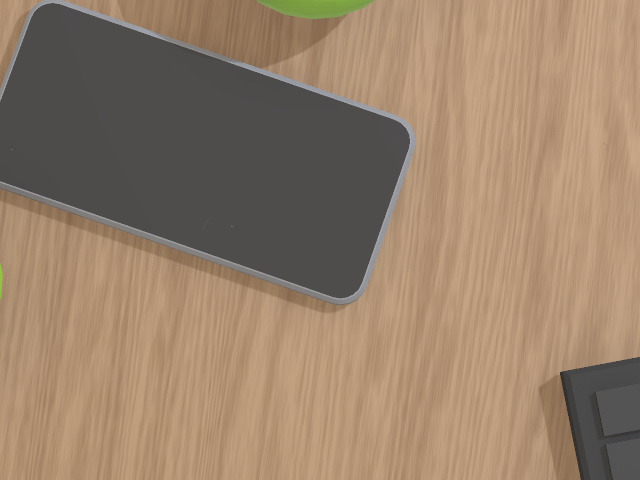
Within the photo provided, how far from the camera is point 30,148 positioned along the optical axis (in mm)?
804

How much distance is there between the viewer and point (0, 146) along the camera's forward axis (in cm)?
80.4

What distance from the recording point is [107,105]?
0.806 meters

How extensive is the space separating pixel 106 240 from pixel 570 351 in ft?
0.573

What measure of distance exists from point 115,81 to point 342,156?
8.8 cm

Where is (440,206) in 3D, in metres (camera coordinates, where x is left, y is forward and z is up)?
(-0.044, 0.810, 0.012)

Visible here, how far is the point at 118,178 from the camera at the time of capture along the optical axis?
0.803m

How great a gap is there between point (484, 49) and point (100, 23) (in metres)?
0.142

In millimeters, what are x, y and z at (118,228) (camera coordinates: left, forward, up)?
(73, 803, 4)

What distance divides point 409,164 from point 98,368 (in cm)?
13.6

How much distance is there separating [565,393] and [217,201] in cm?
14.4

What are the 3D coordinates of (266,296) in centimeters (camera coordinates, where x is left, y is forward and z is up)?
(2.0, 80.7, -2.1)

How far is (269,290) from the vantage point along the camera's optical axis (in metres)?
0.807

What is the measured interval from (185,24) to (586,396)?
20.1cm

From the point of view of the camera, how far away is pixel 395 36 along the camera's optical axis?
817mm

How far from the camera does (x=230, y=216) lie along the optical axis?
2.630 ft

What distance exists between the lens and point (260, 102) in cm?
80.6

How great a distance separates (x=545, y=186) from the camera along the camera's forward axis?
2.662ft
